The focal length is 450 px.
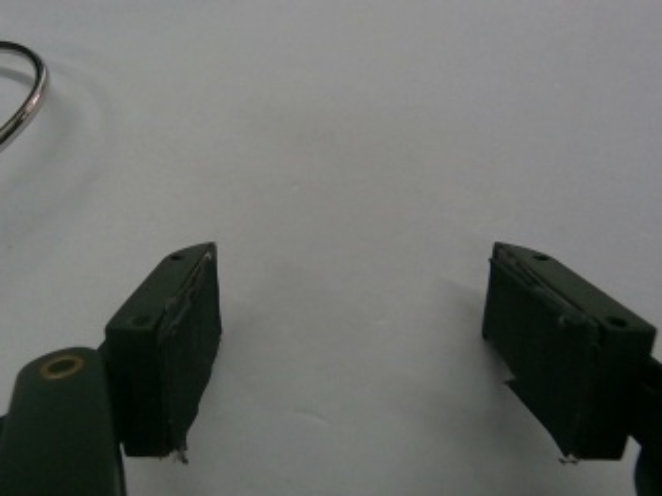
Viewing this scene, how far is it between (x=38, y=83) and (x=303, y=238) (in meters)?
0.087

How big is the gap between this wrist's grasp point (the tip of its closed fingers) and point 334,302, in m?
0.006

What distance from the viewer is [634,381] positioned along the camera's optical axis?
0.064 meters

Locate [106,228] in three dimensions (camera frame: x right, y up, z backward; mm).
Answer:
(-62, 5, -121)

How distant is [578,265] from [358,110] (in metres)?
0.077

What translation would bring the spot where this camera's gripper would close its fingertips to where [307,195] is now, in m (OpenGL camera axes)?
(-0.011, 0.023, -0.014)

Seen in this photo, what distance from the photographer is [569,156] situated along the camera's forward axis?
135 mm

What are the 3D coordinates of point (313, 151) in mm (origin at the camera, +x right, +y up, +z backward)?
(-5, 29, -134)

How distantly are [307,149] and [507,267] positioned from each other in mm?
72

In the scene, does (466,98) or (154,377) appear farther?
(466,98)

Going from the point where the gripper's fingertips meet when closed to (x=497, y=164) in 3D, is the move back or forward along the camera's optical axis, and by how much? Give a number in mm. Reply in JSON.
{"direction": "forward", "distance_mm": 20}

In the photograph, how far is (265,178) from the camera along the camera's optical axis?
0.424 feet

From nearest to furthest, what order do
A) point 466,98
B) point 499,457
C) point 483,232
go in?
point 499,457 → point 483,232 → point 466,98

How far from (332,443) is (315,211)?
59 mm

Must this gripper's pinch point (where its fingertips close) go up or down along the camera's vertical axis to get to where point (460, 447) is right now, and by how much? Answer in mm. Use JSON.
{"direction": "down", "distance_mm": 34}

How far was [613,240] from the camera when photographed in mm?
121

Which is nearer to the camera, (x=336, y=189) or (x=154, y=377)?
(x=154, y=377)

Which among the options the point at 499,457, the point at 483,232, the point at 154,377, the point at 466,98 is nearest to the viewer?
the point at 154,377

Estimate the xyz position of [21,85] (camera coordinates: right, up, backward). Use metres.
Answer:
(-0.105, 0.055, -0.147)

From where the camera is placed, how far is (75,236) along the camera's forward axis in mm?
120

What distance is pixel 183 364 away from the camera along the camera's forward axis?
0.070 metres

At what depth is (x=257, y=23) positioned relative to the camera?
162 mm

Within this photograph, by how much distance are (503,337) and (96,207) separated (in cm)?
11.0

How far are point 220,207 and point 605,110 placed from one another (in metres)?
0.122

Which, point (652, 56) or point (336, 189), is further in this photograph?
point (652, 56)

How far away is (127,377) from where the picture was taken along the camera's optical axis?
6.1 cm

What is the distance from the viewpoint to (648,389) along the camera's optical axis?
0.063 m
